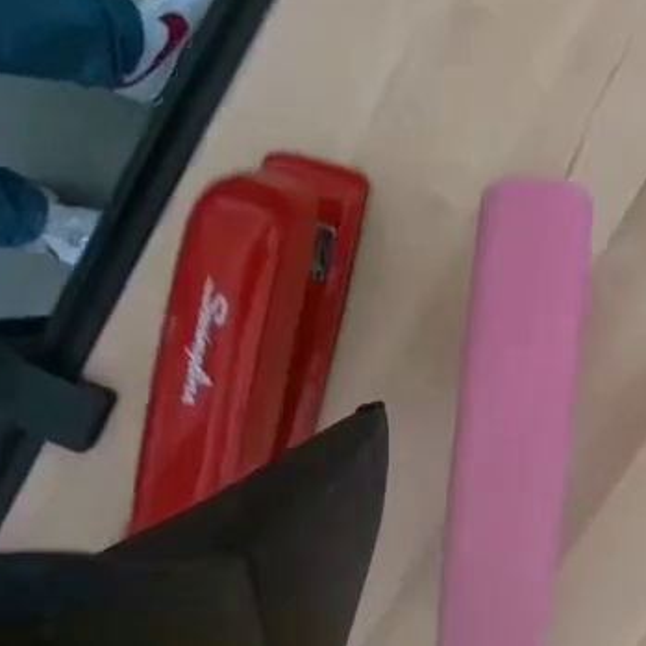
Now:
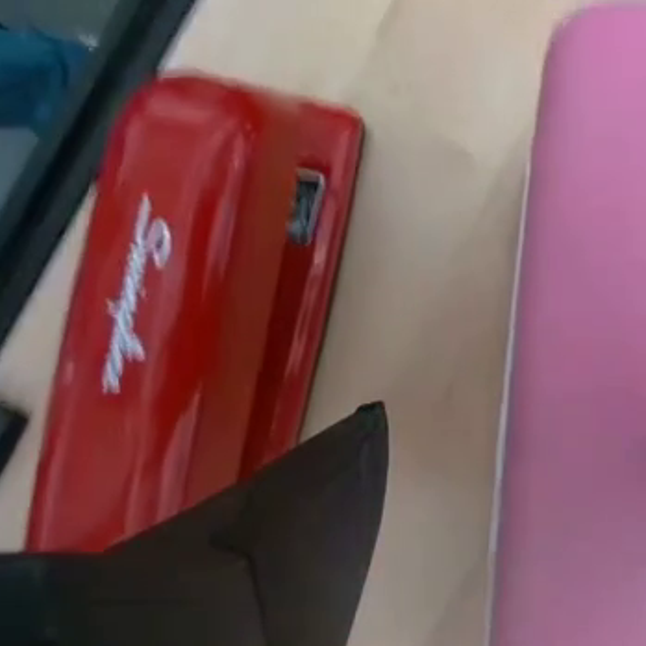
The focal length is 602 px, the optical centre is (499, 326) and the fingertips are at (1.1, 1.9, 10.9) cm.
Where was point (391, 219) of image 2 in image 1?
[389, 247]
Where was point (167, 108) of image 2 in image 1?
[222, 206]
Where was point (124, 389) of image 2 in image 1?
[198, 405]
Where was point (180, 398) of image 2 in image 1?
[234, 411]
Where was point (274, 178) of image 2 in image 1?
[298, 251]
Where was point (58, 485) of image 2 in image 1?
[153, 471]
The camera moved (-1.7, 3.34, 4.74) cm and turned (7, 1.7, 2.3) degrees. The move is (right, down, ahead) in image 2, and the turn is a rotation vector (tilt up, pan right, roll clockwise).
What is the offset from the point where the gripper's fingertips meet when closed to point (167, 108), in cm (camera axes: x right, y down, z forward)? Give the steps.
In image 1: (222, 206)
Lens distortion: small
With the camera's turn undone = (222, 206) rotated by (-7, -1.7, -2.3) degrees = (201, 291)
Parallax in y = 291 - 108 = 183 px
Pixels from centre = 291 - 326 = -35 px
Depth = (focal length · move down - pixels from centre · move ahead) / parallax = (602 · 3.34 - (-35) · 4.74) / 183 = (2010.68 - (-165.9)) / 183 = 2176.58 / 183 = 11.9 cm
Right of the camera = (x - centre x) · depth / focal length = (167 - 499) · 11.9 / 602 = -6.6 cm
Down from the camera = (y - centre y) · depth / focal length = (108 - 326) · 11.9 / 602 = -4.3 cm
Offset = (right, down, depth) - fingertips = (-6.6, -4.3, 11.9) - (1.1, 1.9, 10.9) = (-7.7, -6.2, 1.0) cm
Between the fingers? no
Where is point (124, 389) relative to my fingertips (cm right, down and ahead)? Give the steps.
In image 1: (198, 405)
Lens distortion: small
With the camera's turn undone = (198, 405) rotated by (-7, -1.7, -2.3) degrees = (172, 496)
Parallax in y = 496 - 389 = 107 px
Pixels from centre = 496 - 326 = 170 px
Depth = (focal length · move down - pixels from centre · move ahead) / parallax = (602 · 3.34 - 170 · 4.74) / 107 = (2010.68 - 805.8) / 107 = 1204.88 / 107 = 11.3 cm
Right of the camera = (x - centre x) · depth / focal length = (124 - 499) · 11.3 / 602 = -7.0 cm
Down from the camera = (y - centre y) · depth / focal length = (389 - 326) · 11.3 / 602 = 1.2 cm
Offset = (right, down, depth) - fingertips = (-7.0, 1.2, 11.3) - (1.1, 1.9, 10.9) = (-8.1, -0.7, 0.4) cm
Between the fingers? no
